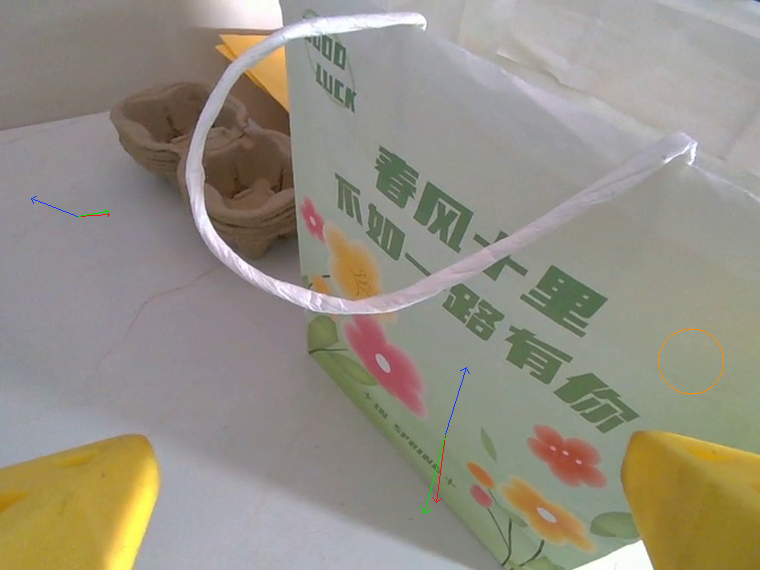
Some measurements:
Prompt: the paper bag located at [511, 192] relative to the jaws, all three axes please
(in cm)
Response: Right 3.2 centimetres; up 4.1 centimetres; forward 5.2 centimetres

